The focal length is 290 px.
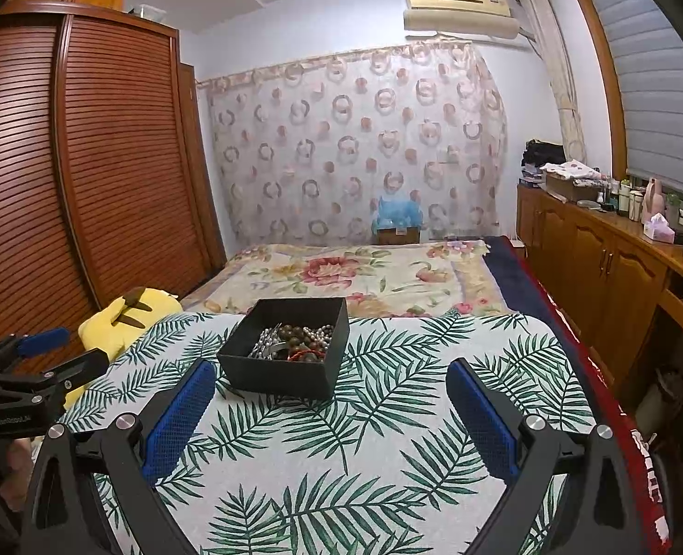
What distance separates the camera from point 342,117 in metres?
1.876

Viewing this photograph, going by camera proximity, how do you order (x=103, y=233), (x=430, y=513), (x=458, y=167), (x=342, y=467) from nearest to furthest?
(x=430, y=513)
(x=342, y=467)
(x=103, y=233)
(x=458, y=167)

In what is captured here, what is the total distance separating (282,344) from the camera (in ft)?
1.166

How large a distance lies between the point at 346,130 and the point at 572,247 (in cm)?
170.3

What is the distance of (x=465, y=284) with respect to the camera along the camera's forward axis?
1.034 m

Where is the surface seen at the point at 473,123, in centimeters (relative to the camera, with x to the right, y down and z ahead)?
(97.1, -112.0, 170.5)

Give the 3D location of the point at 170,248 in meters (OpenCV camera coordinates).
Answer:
(-0.777, -0.137, 1.132)

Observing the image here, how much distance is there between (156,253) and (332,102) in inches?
63.25

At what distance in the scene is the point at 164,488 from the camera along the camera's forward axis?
7.15 inches

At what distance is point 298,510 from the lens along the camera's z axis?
175 mm

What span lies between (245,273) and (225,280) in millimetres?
113

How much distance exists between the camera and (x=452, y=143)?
180.8 centimetres

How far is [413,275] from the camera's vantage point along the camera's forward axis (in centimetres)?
117.6

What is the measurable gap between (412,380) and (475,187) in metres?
2.000

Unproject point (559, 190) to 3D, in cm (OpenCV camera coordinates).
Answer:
(130.9, -52.3, 128.0)

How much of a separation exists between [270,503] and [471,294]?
95.9 cm

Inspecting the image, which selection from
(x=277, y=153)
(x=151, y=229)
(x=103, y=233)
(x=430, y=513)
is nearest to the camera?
(x=430, y=513)

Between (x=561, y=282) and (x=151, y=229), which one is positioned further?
(x=561, y=282)

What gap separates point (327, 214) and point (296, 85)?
1.072 m

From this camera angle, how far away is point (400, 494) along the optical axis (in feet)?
0.591

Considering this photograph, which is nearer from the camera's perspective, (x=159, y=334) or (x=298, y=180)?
(x=159, y=334)

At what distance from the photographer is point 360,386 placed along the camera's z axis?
11.94 inches

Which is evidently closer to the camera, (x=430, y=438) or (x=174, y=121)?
(x=430, y=438)
